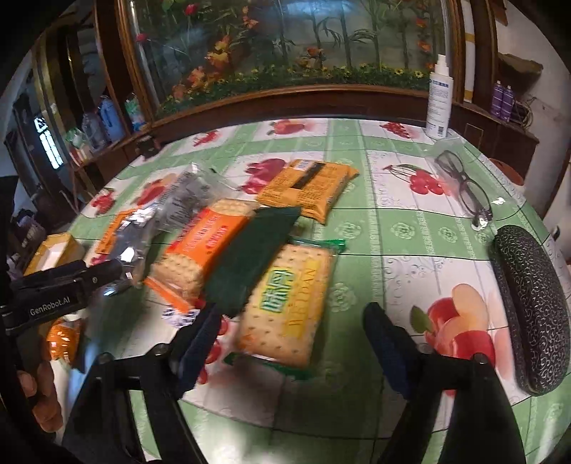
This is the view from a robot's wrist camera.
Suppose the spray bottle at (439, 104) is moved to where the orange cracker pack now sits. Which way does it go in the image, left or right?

left

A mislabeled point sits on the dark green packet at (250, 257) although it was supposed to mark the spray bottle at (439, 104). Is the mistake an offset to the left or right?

left

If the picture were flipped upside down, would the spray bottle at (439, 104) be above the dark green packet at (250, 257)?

no

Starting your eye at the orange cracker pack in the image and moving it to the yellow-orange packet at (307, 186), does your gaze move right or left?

right

